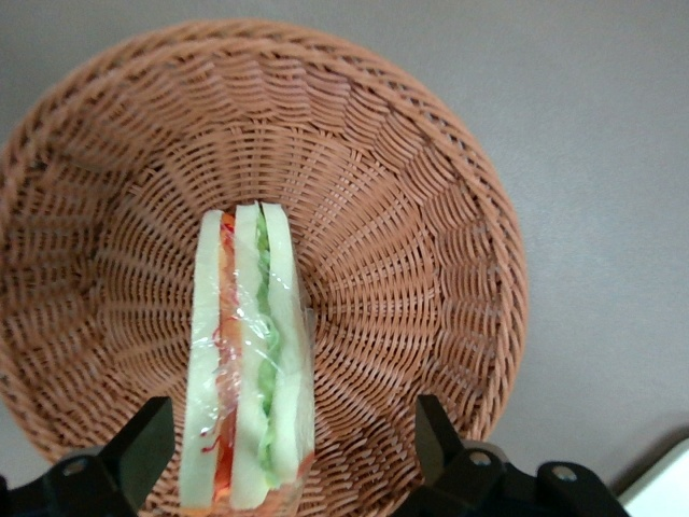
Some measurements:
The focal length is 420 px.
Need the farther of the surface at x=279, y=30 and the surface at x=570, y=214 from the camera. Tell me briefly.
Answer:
The farther one is the surface at x=570, y=214.
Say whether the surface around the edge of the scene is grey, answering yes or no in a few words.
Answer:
Yes, it is grey.
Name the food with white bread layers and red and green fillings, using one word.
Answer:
Sandwich
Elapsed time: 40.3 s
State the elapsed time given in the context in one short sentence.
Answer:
The elapsed time is 40.3 s.
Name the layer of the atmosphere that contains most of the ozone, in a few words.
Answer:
The stratosphere
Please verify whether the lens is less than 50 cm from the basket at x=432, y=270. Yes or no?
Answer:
Yes.
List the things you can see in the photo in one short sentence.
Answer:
A wrapped sandwich in a round woven basket, black gripper fingers, a grey surface and part of a white object are in view.
